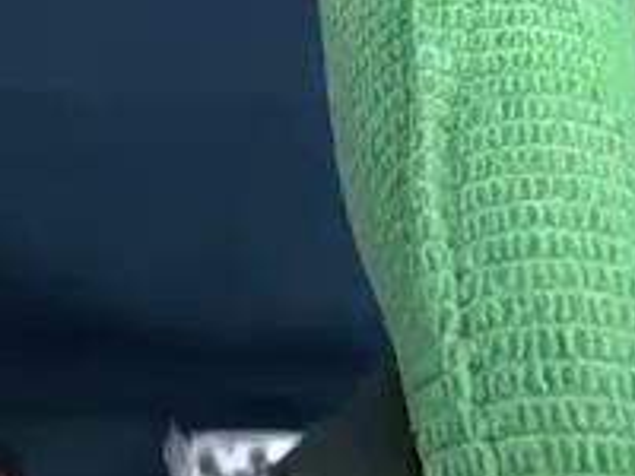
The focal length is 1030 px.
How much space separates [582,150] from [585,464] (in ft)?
0.086

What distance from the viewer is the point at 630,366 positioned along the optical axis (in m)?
0.077

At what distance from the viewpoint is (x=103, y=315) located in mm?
328

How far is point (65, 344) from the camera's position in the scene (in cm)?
34.1

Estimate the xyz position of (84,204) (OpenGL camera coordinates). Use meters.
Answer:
(-0.061, 0.009, -0.280)

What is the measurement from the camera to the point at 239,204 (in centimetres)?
28.6

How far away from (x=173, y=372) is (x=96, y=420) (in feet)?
0.125

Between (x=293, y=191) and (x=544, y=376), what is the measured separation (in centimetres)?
20.9

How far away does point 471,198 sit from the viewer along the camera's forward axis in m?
0.083

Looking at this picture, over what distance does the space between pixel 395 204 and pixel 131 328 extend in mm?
260

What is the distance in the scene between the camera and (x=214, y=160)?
270 mm

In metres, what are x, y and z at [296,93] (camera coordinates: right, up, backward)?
(-0.004, 0.036, -0.253)

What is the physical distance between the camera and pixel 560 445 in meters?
0.074

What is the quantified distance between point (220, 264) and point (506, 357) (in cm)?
23.5

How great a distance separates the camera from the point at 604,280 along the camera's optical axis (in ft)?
0.262

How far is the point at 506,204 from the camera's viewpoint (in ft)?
0.269

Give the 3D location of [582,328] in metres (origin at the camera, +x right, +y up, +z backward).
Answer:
(0.020, -0.007, -0.078)
